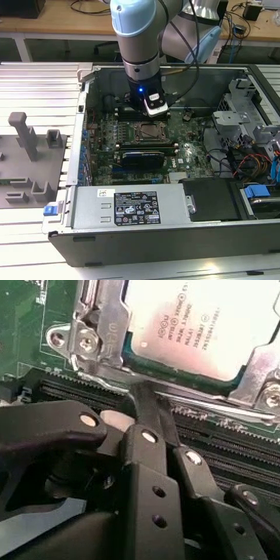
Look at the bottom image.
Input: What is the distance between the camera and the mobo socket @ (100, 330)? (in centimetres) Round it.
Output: Close to 14cm.
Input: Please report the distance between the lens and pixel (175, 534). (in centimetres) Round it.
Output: It's about 8cm away.
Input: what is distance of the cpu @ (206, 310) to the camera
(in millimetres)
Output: Looks like 133mm.
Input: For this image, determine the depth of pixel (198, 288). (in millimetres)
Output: It's 130mm away.
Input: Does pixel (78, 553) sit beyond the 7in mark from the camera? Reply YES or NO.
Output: NO
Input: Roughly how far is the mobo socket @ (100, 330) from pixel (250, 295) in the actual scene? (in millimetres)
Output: About 51mm.
